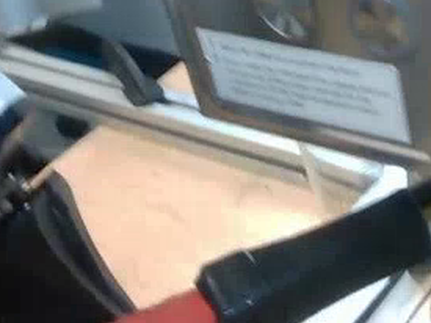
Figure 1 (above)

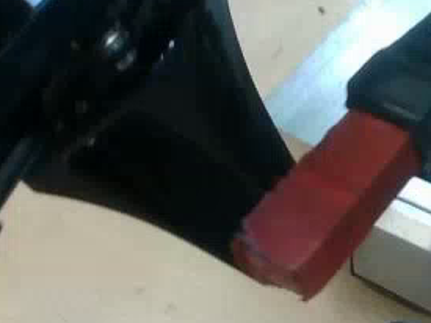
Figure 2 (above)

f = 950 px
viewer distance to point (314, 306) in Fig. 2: 44.0cm
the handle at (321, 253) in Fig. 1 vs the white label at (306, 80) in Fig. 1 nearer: the white label
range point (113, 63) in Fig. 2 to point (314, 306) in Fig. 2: 24.9cm
